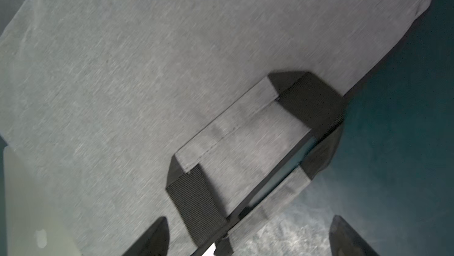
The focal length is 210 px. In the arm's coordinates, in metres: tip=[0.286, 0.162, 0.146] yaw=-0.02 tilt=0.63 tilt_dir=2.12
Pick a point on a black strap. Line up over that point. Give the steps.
Black strap: pixel (189, 189)
Spot straight below the gripper: (287, 174)
Offset right in the image ≈ -0.077 m
Offset up in the image ≈ -0.008 m
Image right, in the arm's axes = (cos(yaw), sin(yaw)) = (cos(-0.02), sin(-0.02)) = (1.000, -0.020)
Image up, in the arm's axes = (-sin(yaw), cos(yaw)) = (0.020, 1.000)
Move = offset right · image right + offset up · image up = -0.077 · (1.000, -0.020) + (-0.008) · (0.020, 1.000) = (-0.077, -0.006) m
Goal = tip + move = (0.286, 0.162) + (-0.077, -0.006) = (0.209, 0.156) m
Distance to move = √((-0.077)² + (-0.006)²) = 0.077 m
Already lined up (within 0.02 m)? 0.077 ≥ 0.02, so no
